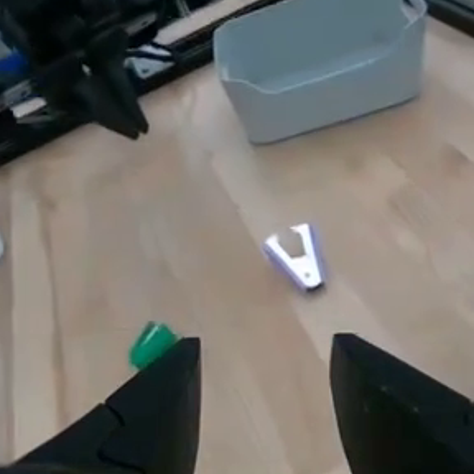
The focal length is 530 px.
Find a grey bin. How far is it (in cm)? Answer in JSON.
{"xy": [318, 56], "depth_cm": 59.7}
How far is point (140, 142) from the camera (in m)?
0.636
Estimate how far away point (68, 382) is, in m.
0.424
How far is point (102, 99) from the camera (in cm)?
40.5
